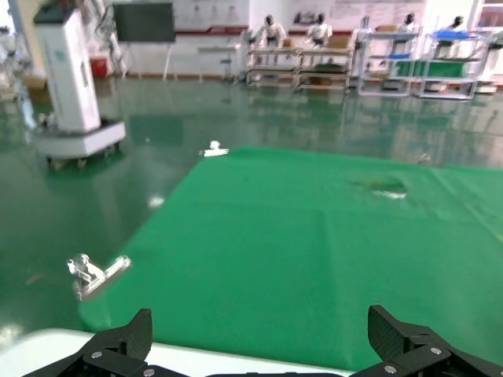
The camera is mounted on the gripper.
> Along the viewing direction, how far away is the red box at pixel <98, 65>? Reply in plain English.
The red box at pixel <98, 65> is at a depth of 594.6 centimeters.
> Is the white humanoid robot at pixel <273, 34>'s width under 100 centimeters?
Yep
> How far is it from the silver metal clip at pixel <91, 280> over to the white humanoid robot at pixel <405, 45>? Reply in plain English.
A straight line from the silver metal clip at pixel <91, 280> to the white humanoid robot at pixel <405, 45> would be 574.5 centimeters long.
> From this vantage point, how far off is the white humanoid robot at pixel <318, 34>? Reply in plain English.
In this image, the depth of the white humanoid robot at pixel <318, 34> is roughly 511.4 centimeters.
